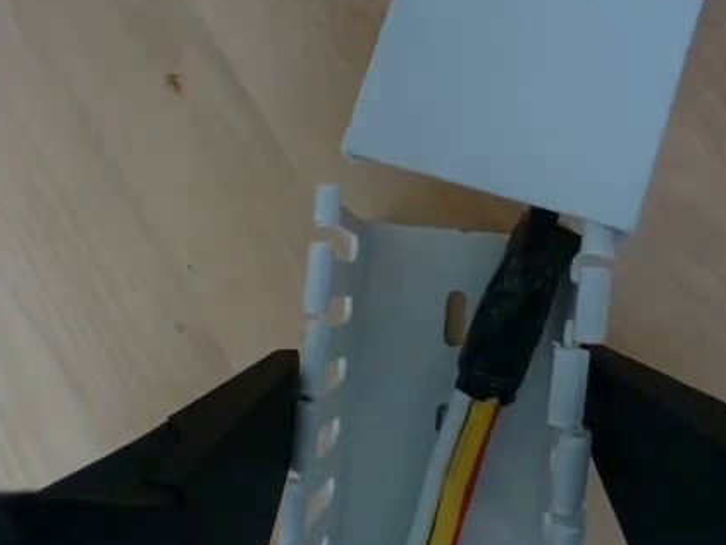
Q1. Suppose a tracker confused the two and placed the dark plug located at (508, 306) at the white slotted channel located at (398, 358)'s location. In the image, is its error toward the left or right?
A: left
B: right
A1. A

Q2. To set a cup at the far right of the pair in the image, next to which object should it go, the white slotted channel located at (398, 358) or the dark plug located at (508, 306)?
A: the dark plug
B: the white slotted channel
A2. A

